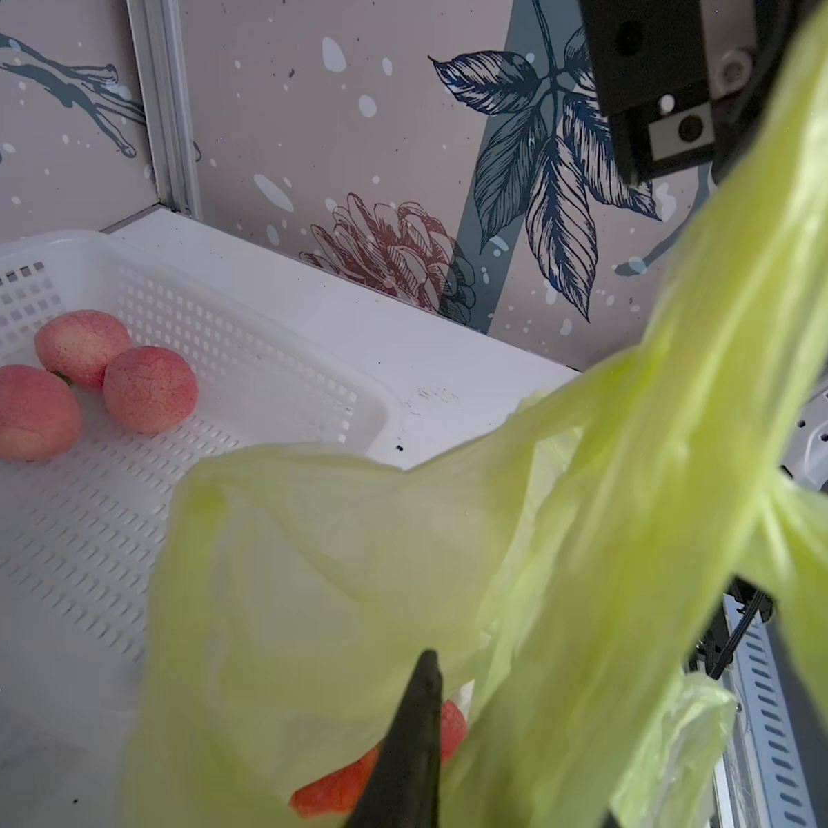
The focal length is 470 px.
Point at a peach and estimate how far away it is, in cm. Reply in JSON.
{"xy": [21, 409], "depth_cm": 33.1}
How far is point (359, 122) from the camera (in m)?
0.608
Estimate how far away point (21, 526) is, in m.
0.332
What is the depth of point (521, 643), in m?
0.087
